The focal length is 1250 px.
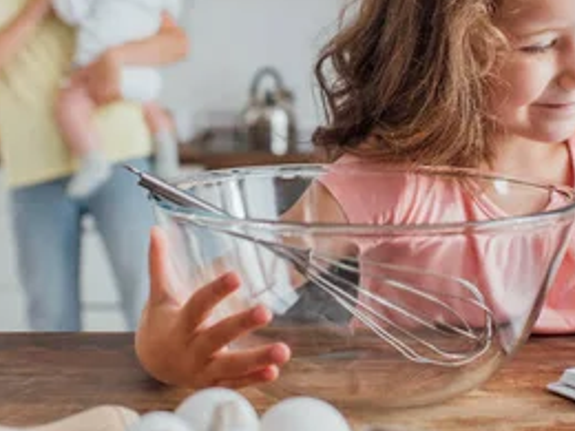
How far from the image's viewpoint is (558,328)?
3.61 feet

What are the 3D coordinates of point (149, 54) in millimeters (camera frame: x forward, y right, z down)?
(2814, -310, -363)

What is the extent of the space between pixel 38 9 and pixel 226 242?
6.47 feet

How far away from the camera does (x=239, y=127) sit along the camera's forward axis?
3.33m

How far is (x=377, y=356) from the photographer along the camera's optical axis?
860 mm

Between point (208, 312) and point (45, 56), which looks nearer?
point (208, 312)

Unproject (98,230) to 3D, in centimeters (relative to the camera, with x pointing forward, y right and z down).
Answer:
(281, -42, 3)

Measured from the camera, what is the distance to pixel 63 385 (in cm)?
94

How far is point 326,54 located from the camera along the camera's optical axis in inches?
52.9

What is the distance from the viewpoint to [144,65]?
9.19 feet

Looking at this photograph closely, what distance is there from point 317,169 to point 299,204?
0.12 ft

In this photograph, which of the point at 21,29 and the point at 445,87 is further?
the point at 21,29

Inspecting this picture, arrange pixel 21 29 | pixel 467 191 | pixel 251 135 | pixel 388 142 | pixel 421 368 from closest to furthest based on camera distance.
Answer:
pixel 421 368 < pixel 467 191 < pixel 388 142 < pixel 21 29 < pixel 251 135

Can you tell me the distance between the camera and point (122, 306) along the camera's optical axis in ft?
9.45

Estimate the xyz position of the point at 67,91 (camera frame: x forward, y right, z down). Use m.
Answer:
(2.70, -0.47, -0.27)

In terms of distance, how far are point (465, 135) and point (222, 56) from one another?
2.49m

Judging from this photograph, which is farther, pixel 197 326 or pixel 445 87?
pixel 445 87

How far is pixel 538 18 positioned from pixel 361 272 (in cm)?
43

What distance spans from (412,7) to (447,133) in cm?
13

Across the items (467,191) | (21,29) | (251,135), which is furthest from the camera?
(251,135)

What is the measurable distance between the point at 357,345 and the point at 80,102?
6.40 feet

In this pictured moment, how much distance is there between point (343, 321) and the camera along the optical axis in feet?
2.79

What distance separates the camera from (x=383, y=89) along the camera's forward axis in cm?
127
